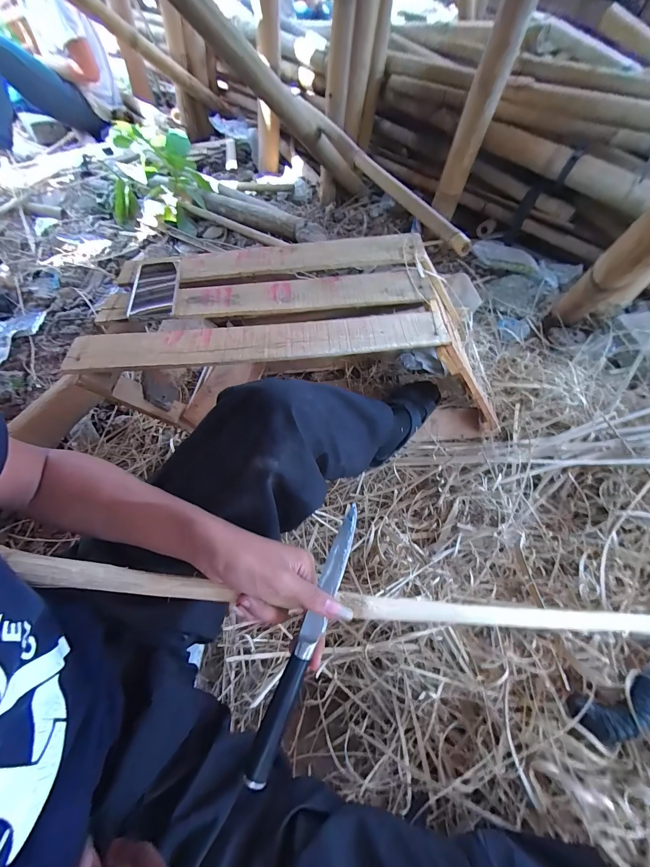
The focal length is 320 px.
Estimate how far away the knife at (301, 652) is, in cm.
27.9
